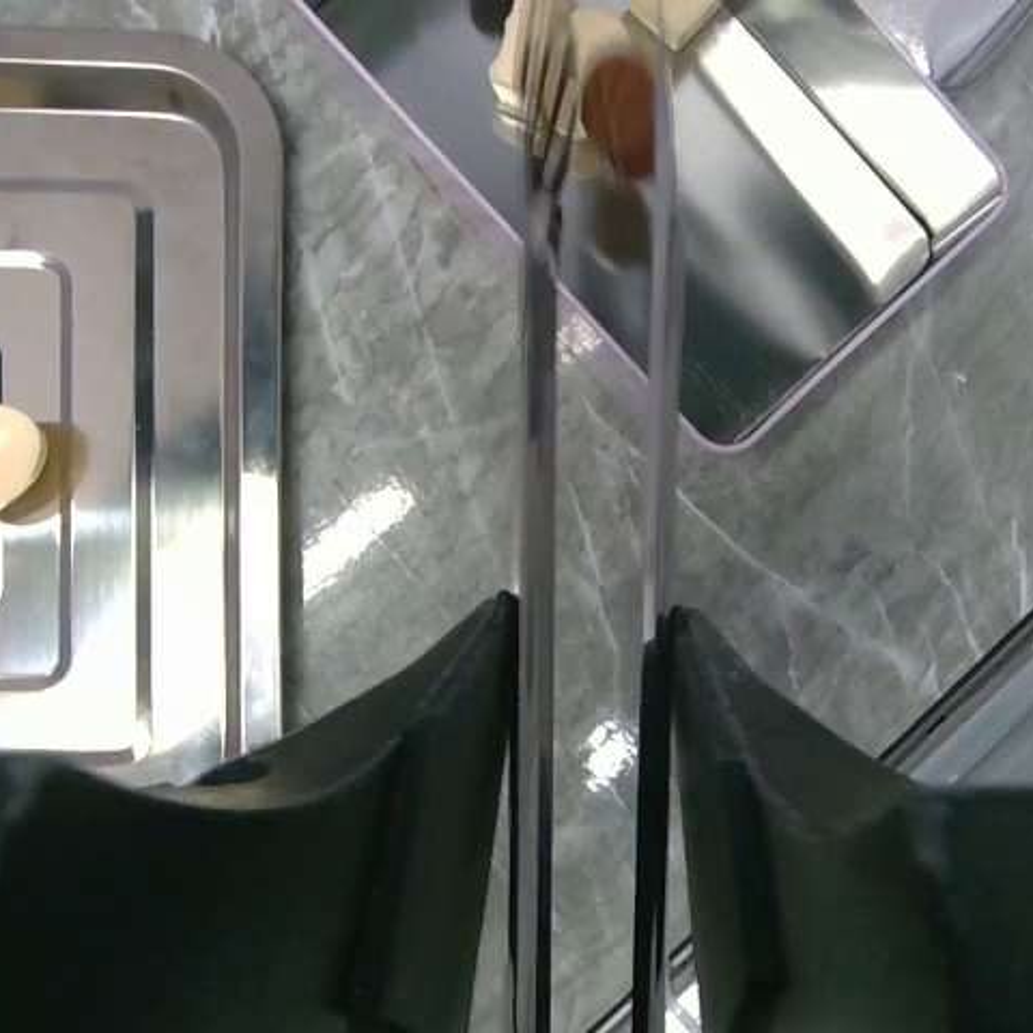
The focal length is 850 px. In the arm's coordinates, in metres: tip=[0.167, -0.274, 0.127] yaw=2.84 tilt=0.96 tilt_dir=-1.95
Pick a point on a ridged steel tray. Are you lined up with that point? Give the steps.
Ridged steel tray: pixel (110, 160)
Spot straight below the gripper: (571, 604)
Offset right in the picture ~ -0.144 m
Offset up in the picture ~ 0.133 m
Picture right, in the arm's axes = (cos(yaw), sin(yaw)) = (cos(2.84), sin(2.84)) = (-0.955, 0.297)
Picture up, in the arm's axes = (-sin(yaw), cos(yaw)) = (-0.297, -0.955)
Move = offset right * picture right + offset up * picture up = -0.144 * (-0.955, 0.297) + 0.133 * (-0.297, -0.955) = (0.098, -0.170) m
New position = tip + move = (0.167, -0.274) + (0.098, -0.170) = (0.265, -0.444) m
Length of the move = sqrt(0.098**2 + (-0.170)**2) = 0.196 m
Lined up (within 0.02 m)? 0.196 >= 0.02, so no
